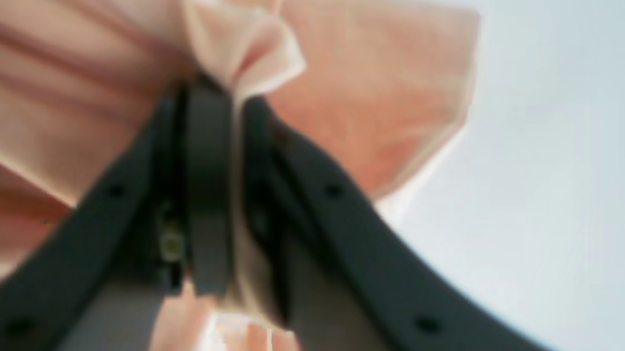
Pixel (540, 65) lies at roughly 22.9cm from the camera.
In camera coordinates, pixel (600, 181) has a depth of 24.1cm.
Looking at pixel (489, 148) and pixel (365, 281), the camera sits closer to pixel (365, 281).
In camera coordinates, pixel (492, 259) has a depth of 23.4cm.
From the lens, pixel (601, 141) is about 23.9cm away.
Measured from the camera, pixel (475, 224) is 23.0cm away.
